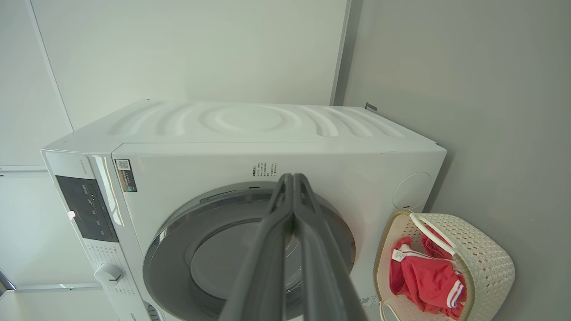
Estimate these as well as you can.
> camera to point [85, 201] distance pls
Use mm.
340 mm
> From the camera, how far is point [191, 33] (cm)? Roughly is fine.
73 cm
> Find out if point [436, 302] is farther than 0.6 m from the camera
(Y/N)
N
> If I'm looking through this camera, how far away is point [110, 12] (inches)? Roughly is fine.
26 in
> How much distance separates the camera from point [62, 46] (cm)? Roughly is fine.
69 cm
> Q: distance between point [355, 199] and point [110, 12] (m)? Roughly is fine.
0.92 m
